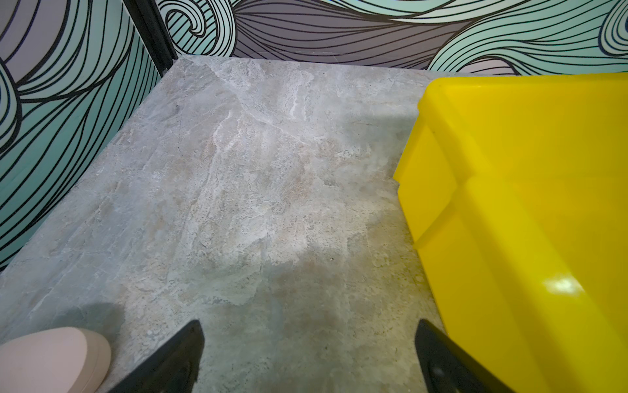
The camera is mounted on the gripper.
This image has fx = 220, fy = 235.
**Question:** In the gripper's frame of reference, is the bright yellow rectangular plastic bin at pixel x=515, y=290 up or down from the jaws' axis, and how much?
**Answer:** Roughly 2.8 centimetres up.

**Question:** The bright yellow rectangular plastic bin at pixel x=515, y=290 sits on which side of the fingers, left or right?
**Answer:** Right.

